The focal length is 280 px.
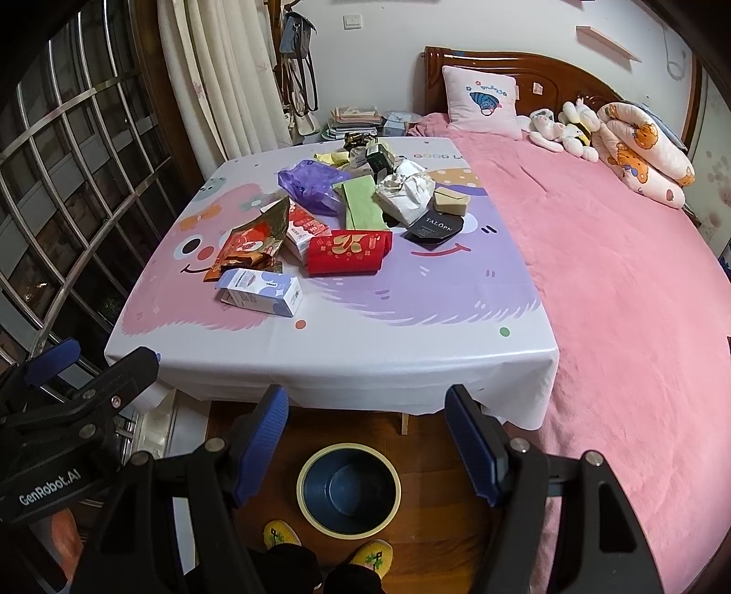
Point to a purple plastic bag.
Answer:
(311, 183)

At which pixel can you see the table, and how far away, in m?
(343, 366), 0.285 m

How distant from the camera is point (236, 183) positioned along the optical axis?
0.56 meters

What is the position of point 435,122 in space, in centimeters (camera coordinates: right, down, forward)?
(32.2, -90.2, 106.0)

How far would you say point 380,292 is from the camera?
0.33 meters

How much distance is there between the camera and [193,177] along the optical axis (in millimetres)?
766

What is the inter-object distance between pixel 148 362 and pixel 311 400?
0.26 meters

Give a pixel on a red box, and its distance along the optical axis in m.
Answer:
(348, 251), 0.326 m

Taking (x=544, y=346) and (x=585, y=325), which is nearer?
(x=544, y=346)

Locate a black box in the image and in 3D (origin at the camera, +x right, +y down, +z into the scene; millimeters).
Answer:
(434,226), at (99, -127, 384)

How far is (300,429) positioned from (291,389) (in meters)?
0.64

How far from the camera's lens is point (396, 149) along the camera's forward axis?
592 mm

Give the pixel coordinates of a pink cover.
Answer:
[640,274]

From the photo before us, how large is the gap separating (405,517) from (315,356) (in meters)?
0.72

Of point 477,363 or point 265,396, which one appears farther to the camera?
point 477,363

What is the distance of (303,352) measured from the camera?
0.29m

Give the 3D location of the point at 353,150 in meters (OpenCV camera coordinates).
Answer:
(-0.025, -0.322, 0.482)

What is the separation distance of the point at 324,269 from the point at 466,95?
122.6 cm

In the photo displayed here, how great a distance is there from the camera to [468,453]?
3.38 inches

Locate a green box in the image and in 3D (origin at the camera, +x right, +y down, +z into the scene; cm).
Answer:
[361, 204], at (-0.7, -15.9, 38.6)

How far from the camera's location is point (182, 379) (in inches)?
12.72

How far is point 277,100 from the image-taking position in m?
0.79

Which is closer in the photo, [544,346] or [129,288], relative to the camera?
[544,346]
